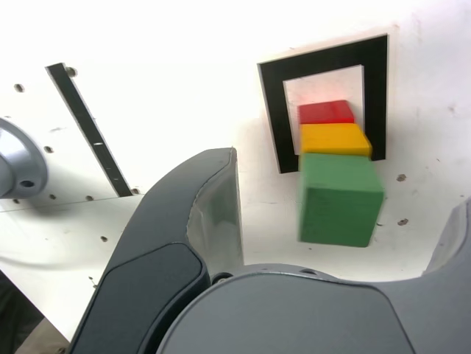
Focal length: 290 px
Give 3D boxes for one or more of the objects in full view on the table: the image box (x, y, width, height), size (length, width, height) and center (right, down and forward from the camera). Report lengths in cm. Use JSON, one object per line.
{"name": "red cube", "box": [297, 100, 58, 24], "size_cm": [3.9, 0.7, 3.8], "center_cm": [7.0, -5.2, 22.7]}

